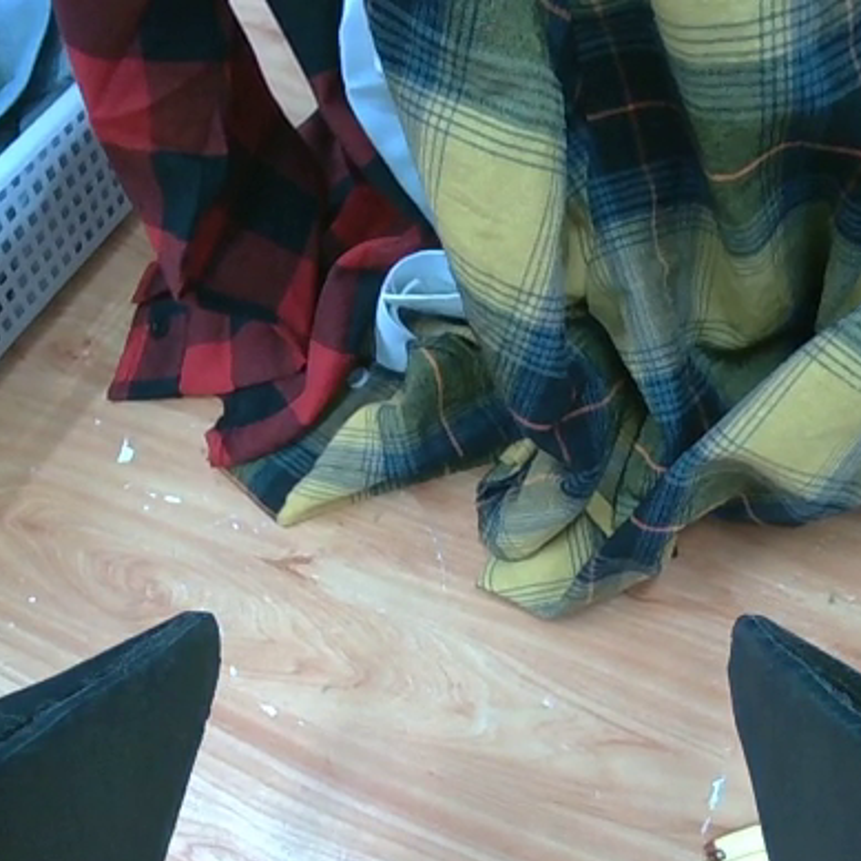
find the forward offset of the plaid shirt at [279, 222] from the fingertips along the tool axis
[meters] 0.304 meters.
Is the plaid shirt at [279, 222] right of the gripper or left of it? Left.
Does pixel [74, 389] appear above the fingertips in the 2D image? Yes.
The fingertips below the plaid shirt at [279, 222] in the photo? Yes.
